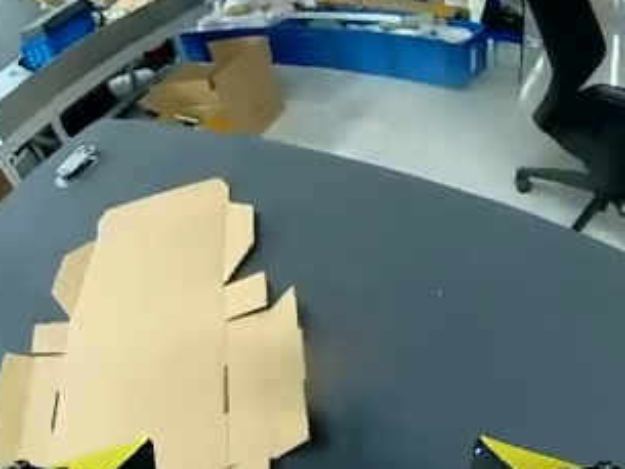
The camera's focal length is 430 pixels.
[request] Say the depth of the spot at (60, 27). In cm, please. A rough figure will do. Say it as you would aloud.
[reply] one hundred seventy-four centimetres
[request] How far is the spot at (359, 377) from me, looking through this camera in cm? A rough figure will do. Say it as you would aloud.
[reply] thirty-two centimetres
[request] At what distance from the camera does the spot at (427, 148) appear in cm? A rough figure will do. Say it as you would aloud.
[reply] one hundred seventy-four centimetres
